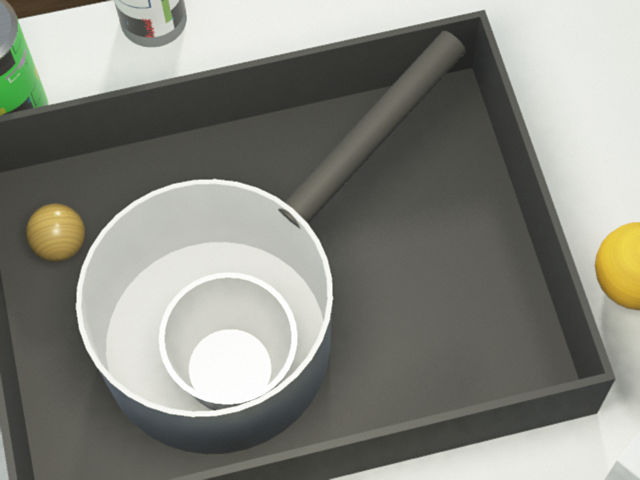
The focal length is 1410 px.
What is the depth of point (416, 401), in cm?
100.0
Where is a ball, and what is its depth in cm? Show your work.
Position in the image: (55, 232)
Endpoints: (26, 233), (84, 233)
Size in pixels = 84 - 26 = 58 px
Real size ≈ 4.2 cm
Distance = focal length × real size / size in pixels = 1410 × 4.2 / 58 = 102.1 cm
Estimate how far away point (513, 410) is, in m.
0.94
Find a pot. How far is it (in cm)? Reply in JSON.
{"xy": [228, 240], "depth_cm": 104.7}
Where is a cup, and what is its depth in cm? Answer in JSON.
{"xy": [227, 339], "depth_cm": 100.2}
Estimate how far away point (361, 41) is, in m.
1.04
